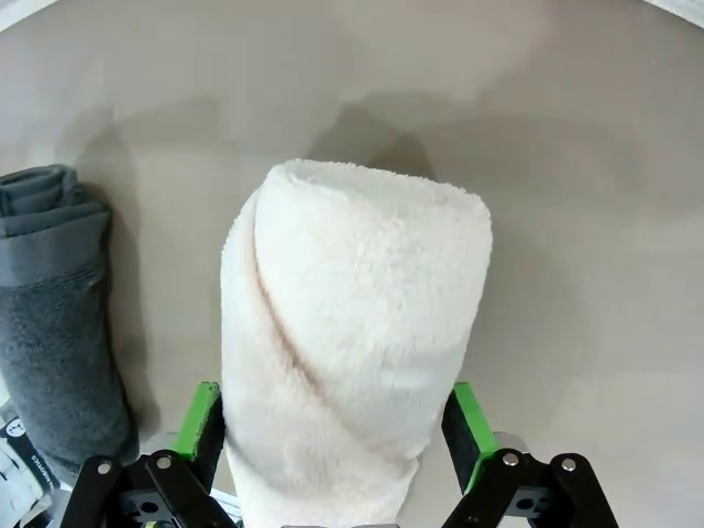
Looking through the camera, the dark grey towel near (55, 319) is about 0.148 m away.
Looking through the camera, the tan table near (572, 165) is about 0.122 m away.
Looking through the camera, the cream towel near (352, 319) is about 0.087 m away.
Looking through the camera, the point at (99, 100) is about 0.164 m away.
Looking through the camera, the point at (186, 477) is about 0.077 m away.
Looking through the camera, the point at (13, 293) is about 0.130 m away.
